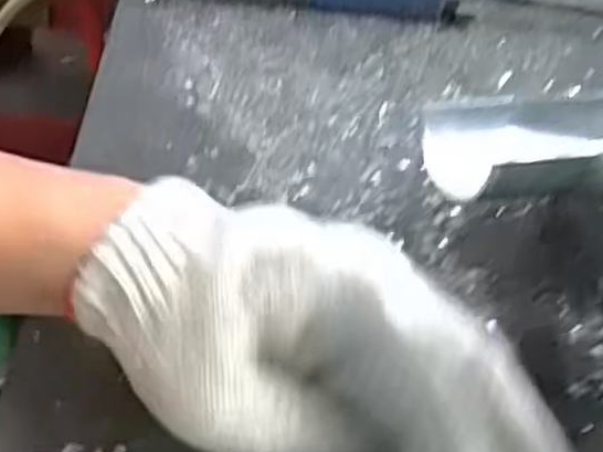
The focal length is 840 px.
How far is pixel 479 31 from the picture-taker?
18.66 inches

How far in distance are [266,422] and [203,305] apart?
0.041 m

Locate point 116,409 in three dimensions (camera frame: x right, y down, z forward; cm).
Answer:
(-7.5, 7.5, 34.1)

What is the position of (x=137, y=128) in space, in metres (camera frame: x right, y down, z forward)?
(-0.084, -0.050, 0.426)

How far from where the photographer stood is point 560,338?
0.375 metres

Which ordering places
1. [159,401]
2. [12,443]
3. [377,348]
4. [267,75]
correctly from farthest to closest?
1. [267,75]
2. [12,443]
3. [159,401]
4. [377,348]

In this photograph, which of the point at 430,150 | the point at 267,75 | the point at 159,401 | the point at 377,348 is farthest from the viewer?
the point at 267,75

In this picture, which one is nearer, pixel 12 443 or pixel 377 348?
pixel 377 348

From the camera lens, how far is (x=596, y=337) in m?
0.377

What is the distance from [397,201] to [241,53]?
0.125 m

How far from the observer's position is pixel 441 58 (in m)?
0.467

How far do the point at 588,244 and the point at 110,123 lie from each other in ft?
0.792

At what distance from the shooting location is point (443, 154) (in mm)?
366

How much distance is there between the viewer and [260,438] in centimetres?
26.1

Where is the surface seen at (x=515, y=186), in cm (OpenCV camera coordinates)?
(8.4, -1.6, 33.4)

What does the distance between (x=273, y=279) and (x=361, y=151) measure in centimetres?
18.3

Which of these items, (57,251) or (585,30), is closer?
(57,251)

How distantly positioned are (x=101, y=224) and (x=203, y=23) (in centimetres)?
22.4

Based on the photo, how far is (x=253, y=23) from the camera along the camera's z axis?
47.4cm

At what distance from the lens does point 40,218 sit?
0.282 meters

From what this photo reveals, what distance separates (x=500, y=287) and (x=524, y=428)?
136 millimetres

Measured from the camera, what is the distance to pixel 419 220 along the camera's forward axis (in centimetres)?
40.3

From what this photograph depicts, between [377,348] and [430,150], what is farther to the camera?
[430,150]
